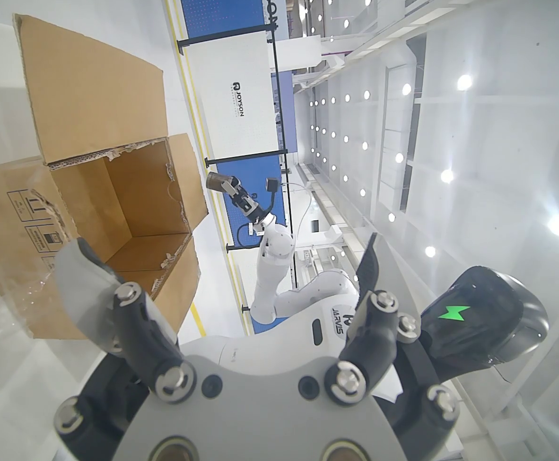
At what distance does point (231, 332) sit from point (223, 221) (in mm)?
1803

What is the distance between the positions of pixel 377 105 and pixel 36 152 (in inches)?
314.86

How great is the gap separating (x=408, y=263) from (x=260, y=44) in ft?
21.367

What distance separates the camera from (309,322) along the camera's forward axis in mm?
559

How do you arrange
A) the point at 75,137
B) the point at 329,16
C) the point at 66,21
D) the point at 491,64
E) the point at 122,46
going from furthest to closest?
1. the point at 329,16
2. the point at 491,64
3. the point at 122,46
4. the point at 66,21
5. the point at 75,137

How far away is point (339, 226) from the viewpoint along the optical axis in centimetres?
826.7

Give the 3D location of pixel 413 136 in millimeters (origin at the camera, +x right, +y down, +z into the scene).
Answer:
(3483, -2451, 5984)

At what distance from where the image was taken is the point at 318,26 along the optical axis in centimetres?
732.0

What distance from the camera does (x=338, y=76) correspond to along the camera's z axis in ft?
26.284

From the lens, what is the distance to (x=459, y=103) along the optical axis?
464.0cm

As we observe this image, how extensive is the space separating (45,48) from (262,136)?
9.392ft

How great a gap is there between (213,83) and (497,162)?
5179mm

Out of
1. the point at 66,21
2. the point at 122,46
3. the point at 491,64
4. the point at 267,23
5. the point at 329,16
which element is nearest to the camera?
the point at 66,21

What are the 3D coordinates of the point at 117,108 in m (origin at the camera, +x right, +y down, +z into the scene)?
(-0.211, -0.159, 0.269)

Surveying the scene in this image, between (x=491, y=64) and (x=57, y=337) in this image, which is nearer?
(x=57, y=337)

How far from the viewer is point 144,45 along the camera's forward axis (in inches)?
65.12

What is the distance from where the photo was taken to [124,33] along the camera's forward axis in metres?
1.397

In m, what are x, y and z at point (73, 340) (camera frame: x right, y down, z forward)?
(-0.359, 0.193, 0.352)

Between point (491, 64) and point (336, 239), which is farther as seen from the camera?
point (336, 239)

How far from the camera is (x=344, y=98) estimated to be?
800.8cm

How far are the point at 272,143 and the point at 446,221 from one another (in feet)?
15.939

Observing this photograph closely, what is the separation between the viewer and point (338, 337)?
0.477 metres

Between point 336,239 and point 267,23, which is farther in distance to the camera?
point 336,239
